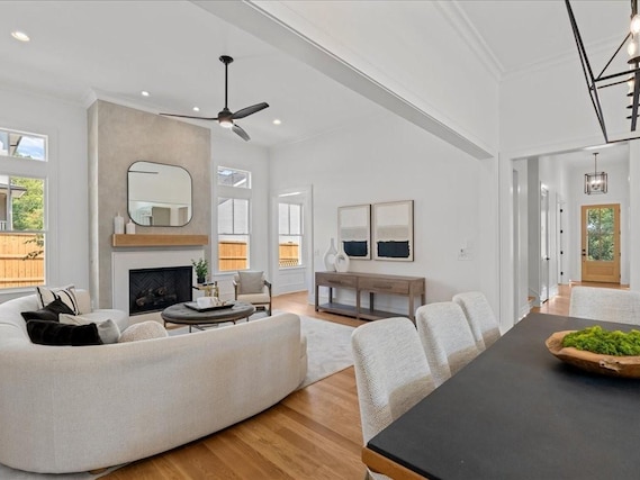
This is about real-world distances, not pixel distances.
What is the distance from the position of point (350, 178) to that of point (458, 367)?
491cm

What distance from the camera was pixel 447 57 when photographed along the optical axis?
323 centimetres

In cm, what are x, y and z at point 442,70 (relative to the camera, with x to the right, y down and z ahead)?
(115, -159, 314)

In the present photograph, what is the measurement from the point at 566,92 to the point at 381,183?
2.73m

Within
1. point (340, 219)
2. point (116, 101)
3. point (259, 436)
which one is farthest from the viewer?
point (340, 219)

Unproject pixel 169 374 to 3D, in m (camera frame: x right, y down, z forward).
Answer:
(-0.92, 0.83, 2.03)

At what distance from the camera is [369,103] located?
5294 millimetres

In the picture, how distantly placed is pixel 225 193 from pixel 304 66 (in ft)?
11.9

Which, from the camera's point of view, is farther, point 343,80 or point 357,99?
point 357,99

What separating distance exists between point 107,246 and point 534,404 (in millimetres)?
5564

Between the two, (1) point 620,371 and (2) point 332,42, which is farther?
(2) point 332,42

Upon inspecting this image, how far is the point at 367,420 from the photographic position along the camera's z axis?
1.16 meters

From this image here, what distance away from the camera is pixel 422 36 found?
9.32 feet

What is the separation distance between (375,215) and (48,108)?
17.6 ft

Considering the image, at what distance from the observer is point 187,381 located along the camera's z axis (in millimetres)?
2093

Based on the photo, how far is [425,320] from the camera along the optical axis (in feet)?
5.32

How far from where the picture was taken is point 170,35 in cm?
349

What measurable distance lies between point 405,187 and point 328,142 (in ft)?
6.57

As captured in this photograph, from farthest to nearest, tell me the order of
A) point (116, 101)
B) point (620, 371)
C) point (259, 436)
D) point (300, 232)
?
point (300, 232) → point (116, 101) → point (259, 436) → point (620, 371)

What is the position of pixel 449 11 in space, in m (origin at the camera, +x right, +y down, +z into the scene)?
(1.17, -2.07, 3.04)

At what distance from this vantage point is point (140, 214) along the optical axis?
5.38 meters

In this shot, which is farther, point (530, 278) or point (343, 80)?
point (530, 278)

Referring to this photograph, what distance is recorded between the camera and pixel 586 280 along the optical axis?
9557 millimetres
